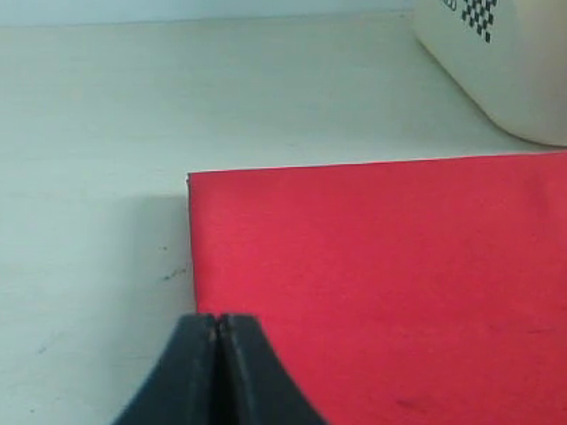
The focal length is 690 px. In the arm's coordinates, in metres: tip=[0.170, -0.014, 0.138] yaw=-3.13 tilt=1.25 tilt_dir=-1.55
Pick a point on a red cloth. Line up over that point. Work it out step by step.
Red cloth: pixel (464, 309)
Spot straight below the gripper: below the picture
Gap right in the picture ≈ 0.118 m
Gap up in the picture ≈ 0.153 m
Picture right, in the arm's axes = (cos(yaw), sin(yaw)) = (cos(-3.13), sin(-3.13)) = (-1.000, -0.012)
Picture up, in the arm's axes = (-sin(yaw), cos(yaw)) = (0.012, -1.000)
Move = gap right · picture right + gap up · picture up = 0.118 · (-1.000, -0.012) + 0.153 · (0.012, -1.000) = (-0.116, -0.154) m
New position = tip + move = (0.170, -0.014) + (-0.116, -0.154) = (0.054, -0.168) m
Distance to move = √((-0.116)² + (-0.154)²) = 0.193 m
Lined up before moving (within 0.02 m)? 0.193 ≥ 0.02, so no
